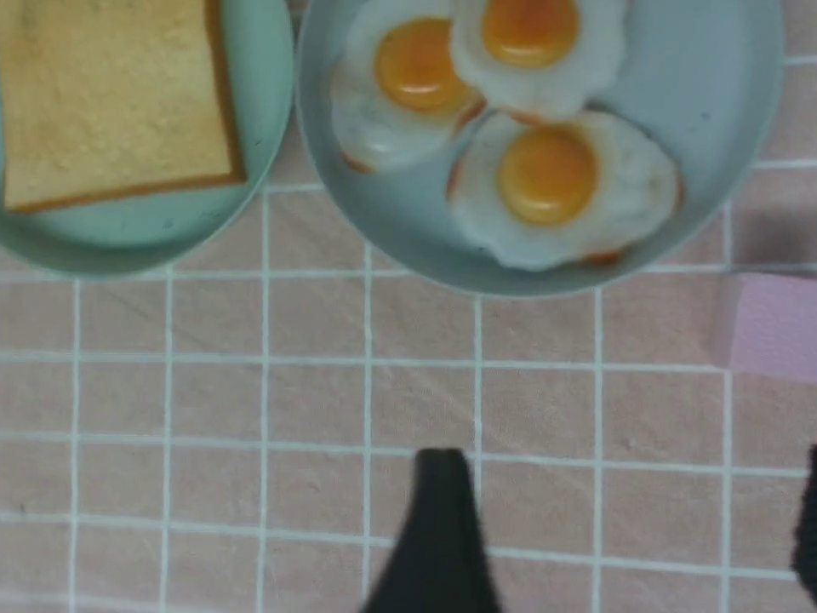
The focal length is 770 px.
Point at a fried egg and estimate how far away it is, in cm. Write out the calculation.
Location: (545, 174)
Opposite edges: (447, 194), (680, 187)
Size in the image = √((680 − 447)² + (194 − 187)²) = 233 px
Physical size ≈ 8.9 cm
Distance from the camera = focal length × physical size / size in the image = 770 × 8.9 / 233 = 29.4 cm
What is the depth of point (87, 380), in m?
0.375
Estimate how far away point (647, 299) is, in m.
0.311
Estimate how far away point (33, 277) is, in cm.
38.3
